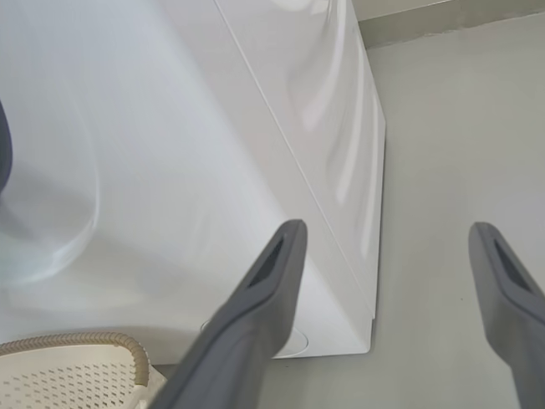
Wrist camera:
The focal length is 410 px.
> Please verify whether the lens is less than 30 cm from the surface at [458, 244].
No.
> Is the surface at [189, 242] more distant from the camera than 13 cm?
Yes.
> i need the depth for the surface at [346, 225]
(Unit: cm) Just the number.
39.9
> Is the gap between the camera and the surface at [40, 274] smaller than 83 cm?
Yes.
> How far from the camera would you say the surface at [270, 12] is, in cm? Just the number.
28.5
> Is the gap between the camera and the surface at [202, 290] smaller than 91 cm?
Yes.
